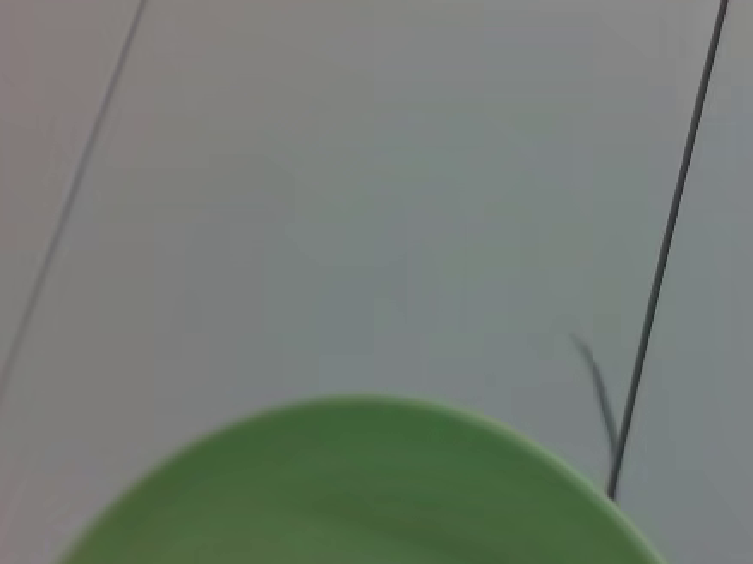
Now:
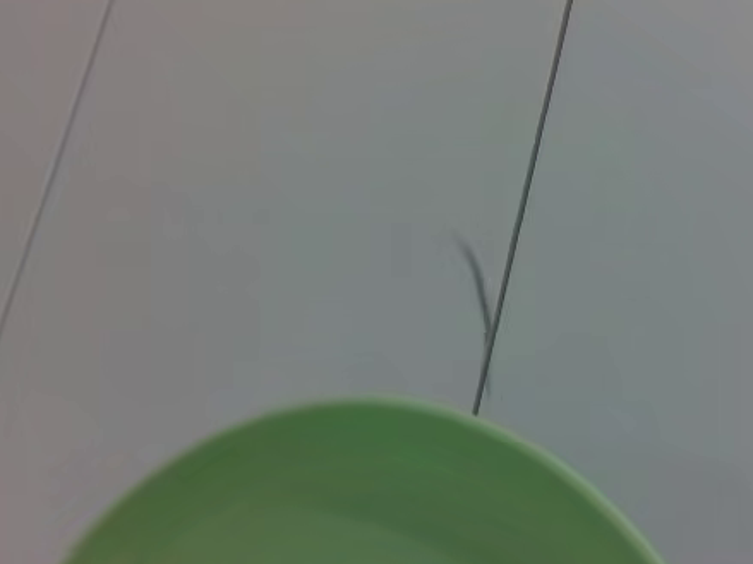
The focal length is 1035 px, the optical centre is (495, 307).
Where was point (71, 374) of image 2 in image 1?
[90, 445]
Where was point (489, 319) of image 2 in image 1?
[614, 432]
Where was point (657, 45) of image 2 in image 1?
out of view
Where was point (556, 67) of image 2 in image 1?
[692, 150]
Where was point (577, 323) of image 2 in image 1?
[722, 448]
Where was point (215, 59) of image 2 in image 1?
[272, 94]
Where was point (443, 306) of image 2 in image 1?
[556, 410]
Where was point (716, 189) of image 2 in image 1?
out of view
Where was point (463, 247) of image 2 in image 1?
[581, 345]
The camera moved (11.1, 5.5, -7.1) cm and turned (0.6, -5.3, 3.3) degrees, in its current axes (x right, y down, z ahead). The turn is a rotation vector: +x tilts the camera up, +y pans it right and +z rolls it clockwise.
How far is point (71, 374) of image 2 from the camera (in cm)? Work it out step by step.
In image 1: (90, 445)
Lens distortion: small
Without the rotation = (90, 445) rotated by (-0.6, 5.3, -3.3) degrees = (205, 471)
Shift in x = 205 - 71 = 134 px
Pixels from centre = 205 - 495 = -290 px
Depth = (focal length * move right - pixels from centre * move ahead) / shift = (1035 * 11.1 - (-290) * (-7.1)) / 134 = (11488.5 - 2059) / 134 = 9429.5 / 134 = 70.4 cm
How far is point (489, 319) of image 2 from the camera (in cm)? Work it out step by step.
In image 1: (614, 432)
Lens distortion: small
Without the rotation = (614, 432) rotated by (-0.6, 5.3, -3.3) degrees = (720, 435)
Shift in x = 720 - 489 = 231 px
Pixels from centre = 720 - 495 = 225 px
Depth = (focal length * move right - pixels from centre * move ahead) / shift = (1035 * 11.1 - 225 * (-7.1)) / 231 = (11488.5 - (-1597.5)) / 231 = 13086 / 231 = 56.6 cm
